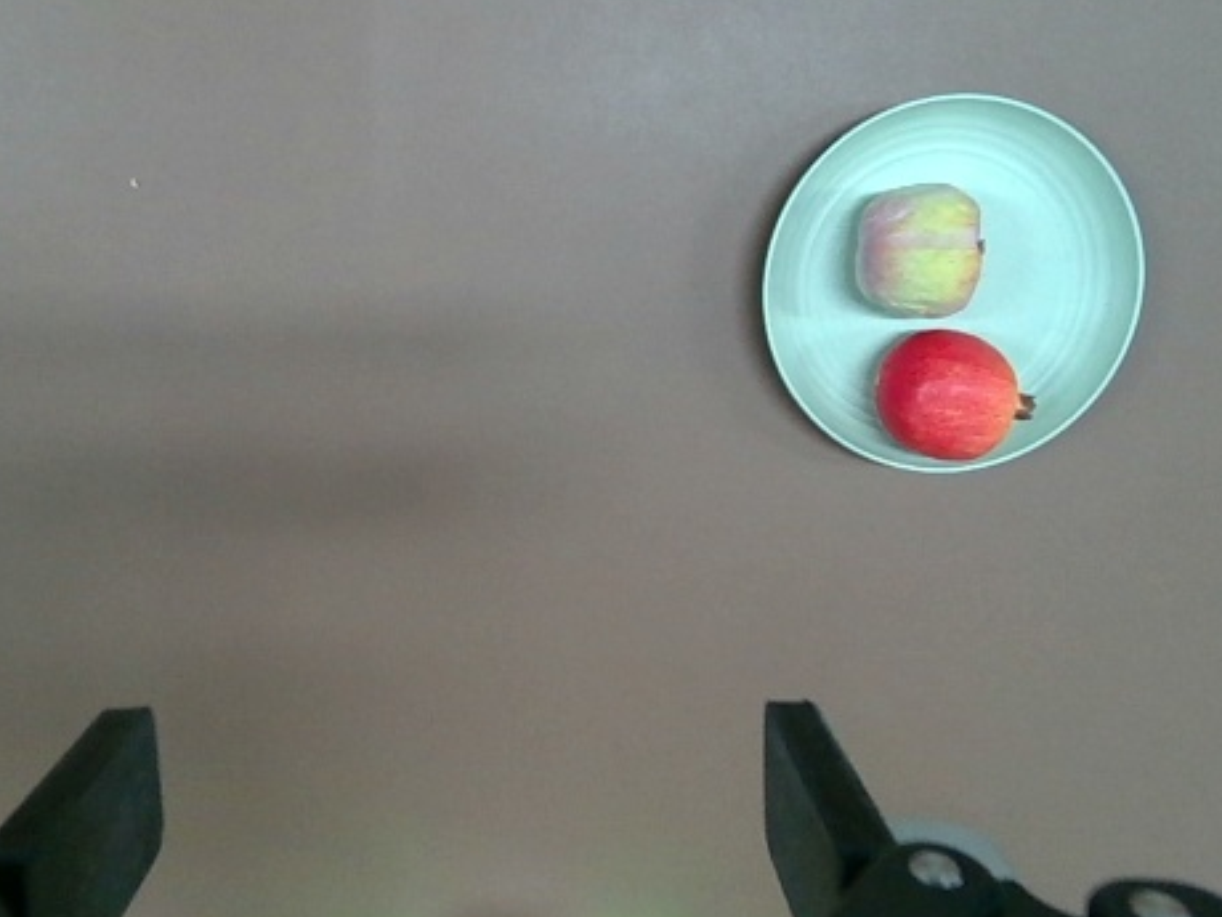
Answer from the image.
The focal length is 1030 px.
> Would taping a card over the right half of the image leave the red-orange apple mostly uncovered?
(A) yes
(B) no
B
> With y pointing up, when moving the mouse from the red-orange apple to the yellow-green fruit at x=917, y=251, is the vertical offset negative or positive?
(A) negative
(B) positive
B
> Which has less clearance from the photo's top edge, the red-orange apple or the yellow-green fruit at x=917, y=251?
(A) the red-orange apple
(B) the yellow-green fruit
B
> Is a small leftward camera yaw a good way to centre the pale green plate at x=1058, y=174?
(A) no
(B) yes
A
